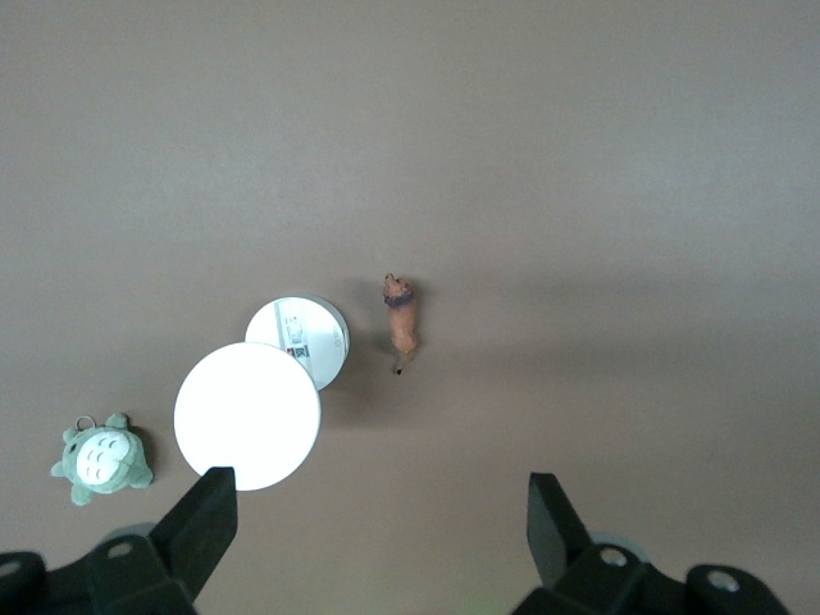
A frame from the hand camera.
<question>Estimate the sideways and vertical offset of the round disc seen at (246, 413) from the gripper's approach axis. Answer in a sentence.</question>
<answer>The alignment correction needed for the round disc seen at (246, 413) in the gripper frame is 0.125m to the left and 0.039m down.</answer>
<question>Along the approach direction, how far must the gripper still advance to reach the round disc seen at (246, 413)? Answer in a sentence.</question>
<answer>In the pointing direction, the distance still to close between the jaws and the round disc seen at (246, 413) is 0.233m.</answer>
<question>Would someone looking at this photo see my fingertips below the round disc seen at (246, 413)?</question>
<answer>Yes.</answer>
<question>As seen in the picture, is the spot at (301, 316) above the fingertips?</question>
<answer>Yes.</answer>
